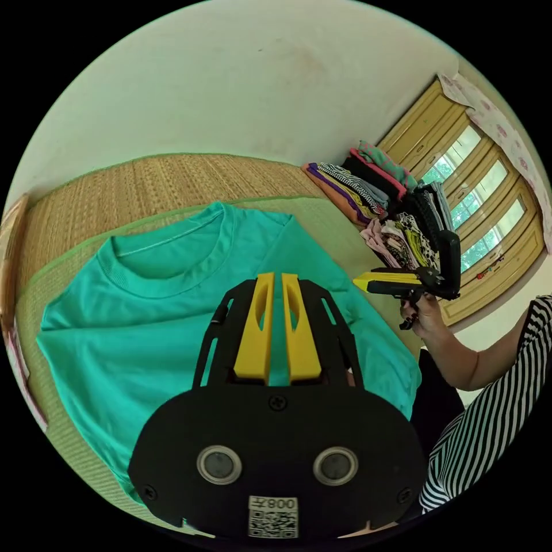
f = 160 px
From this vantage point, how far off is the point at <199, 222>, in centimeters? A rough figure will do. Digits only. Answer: 28
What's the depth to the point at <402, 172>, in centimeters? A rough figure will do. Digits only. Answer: 71
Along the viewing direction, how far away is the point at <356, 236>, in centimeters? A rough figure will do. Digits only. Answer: 63
